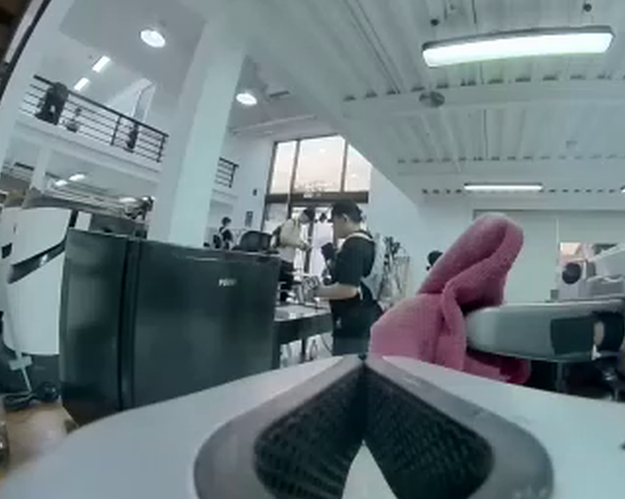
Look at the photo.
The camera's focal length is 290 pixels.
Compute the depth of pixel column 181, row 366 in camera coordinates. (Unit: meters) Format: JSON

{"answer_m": 0.607}

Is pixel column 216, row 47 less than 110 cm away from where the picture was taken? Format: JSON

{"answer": false}

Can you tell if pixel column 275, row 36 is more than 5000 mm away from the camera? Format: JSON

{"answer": false}

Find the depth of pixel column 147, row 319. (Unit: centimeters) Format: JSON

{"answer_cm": 53.7}

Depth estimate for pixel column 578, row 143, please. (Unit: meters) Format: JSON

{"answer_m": 2.712}

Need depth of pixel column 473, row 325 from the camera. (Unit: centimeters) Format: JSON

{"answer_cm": 14.6}

